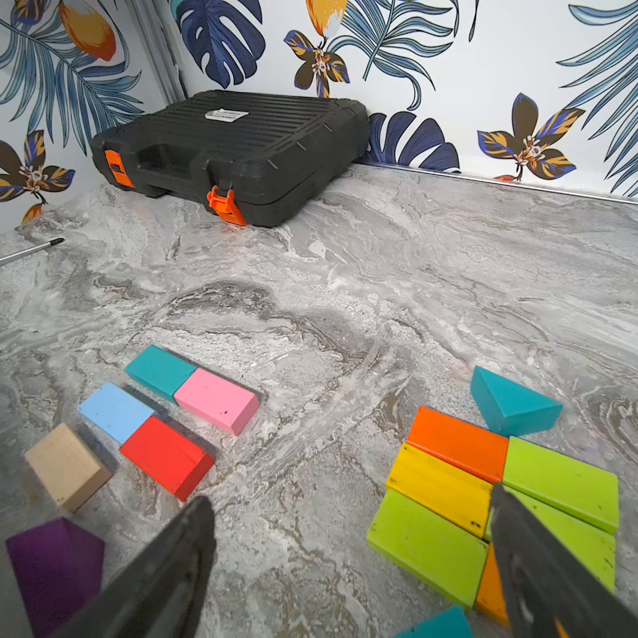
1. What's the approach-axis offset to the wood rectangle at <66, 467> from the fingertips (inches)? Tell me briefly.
It's 4.4 inches.
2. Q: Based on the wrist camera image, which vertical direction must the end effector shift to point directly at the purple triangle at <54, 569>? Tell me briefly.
The gripper should go down.
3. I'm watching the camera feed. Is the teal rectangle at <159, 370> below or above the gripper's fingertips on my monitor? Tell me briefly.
The teal rectangle at <159, 370> appears above the gripper's fingertips in the frame.
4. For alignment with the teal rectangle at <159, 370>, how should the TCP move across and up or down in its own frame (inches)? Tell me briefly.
Move the gripper 6.5 inches left and 3.4 inches down.
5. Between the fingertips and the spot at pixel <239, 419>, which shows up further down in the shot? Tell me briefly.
In the shot, the fingertips appear further down.
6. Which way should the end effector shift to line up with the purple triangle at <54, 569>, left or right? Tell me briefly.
Left for the purple triangle at <54, 569>.
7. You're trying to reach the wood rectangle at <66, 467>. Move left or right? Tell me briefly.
That's left.
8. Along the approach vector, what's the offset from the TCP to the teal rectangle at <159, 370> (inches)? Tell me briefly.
The teal rectangle at <159, 370>: 7.2 inches.
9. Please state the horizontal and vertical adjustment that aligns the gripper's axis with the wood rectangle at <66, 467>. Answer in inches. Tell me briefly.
You'd move 8.0 inches left and 4.5 inches down.
